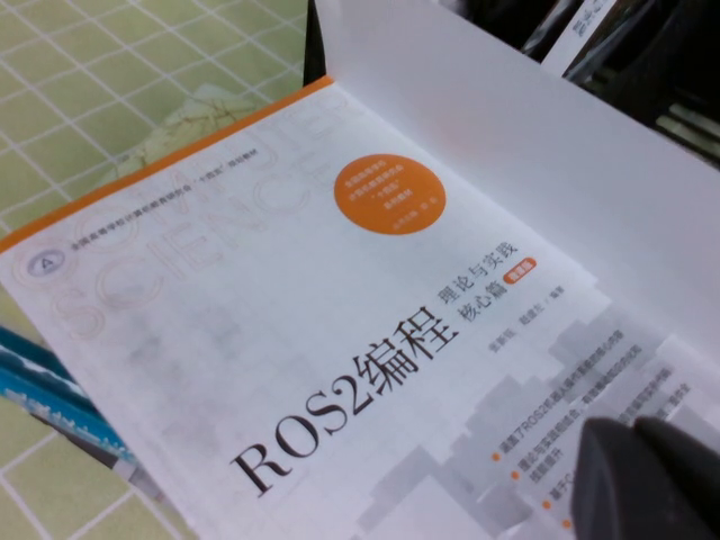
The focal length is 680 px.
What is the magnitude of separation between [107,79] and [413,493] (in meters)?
0.392

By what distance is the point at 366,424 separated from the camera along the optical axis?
0.235 metres

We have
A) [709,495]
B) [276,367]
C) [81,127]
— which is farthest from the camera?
[81,127]

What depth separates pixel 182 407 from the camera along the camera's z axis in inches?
9.18

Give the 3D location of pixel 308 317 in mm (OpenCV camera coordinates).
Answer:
(-16, 15, 259)

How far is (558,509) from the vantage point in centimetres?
22.5

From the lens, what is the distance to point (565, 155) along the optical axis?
253mm

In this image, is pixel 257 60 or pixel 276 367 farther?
pixel 257 60

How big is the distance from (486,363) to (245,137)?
0.497ft

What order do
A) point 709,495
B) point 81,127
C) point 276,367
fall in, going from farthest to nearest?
point 81,127 > point 276,367 > point 709,495

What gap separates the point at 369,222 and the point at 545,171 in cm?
7.4

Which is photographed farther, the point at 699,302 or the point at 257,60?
the point at 257,60

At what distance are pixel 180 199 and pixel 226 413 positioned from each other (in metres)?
0.101

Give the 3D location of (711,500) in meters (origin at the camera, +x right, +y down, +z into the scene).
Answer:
(0.046, 0.029, 0.088)

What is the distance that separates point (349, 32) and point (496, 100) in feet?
0.275

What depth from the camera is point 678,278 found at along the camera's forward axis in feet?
0.818

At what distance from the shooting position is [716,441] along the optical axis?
24.2 cm

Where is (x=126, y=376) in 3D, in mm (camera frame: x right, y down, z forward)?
(-78, 34, 238)

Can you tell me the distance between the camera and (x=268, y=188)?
0.296m

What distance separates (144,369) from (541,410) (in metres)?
0.142

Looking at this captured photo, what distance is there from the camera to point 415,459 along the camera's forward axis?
23.0 centimetres

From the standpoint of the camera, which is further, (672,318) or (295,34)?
(295,34)

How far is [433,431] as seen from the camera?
0.775 feet
